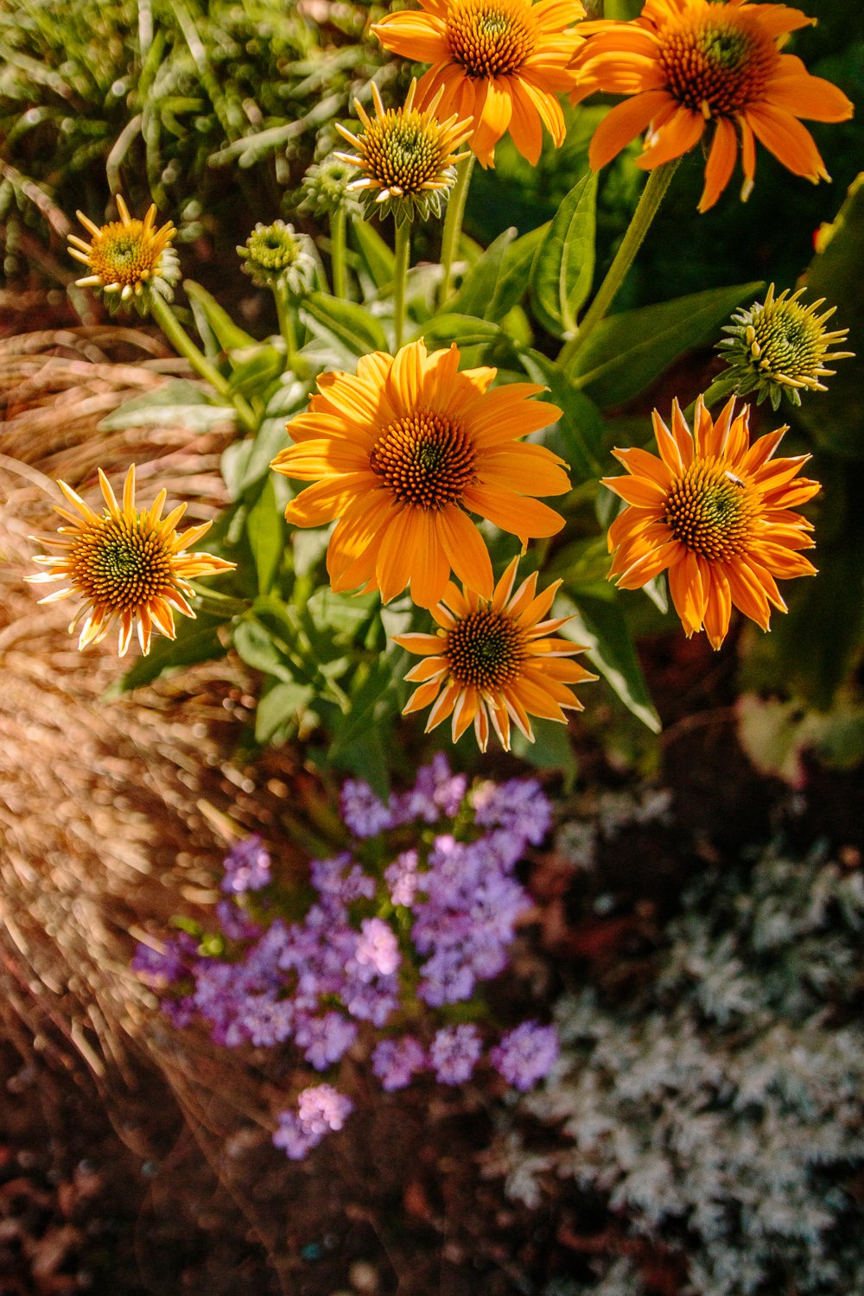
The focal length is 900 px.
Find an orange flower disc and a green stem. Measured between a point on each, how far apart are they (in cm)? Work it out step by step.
Orange flower disc: at (420, 472), depth ≈ 25.7 cm
Green stem: at (623, 257), depth ≈ 27.0 cm
Difference in the image plane ≈ 9.1 cm
Depth difference = 27.0 − 25.7 = 1.3 cm
Total distance = √(difference in the image plane² + depth difference²) = √(9.1² + 1.3²) = 9.2 cm
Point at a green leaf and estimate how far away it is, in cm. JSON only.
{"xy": [651, 342], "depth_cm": 31.5}
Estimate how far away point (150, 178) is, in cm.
46.9
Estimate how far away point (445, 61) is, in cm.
26.7
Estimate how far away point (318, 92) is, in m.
0.467
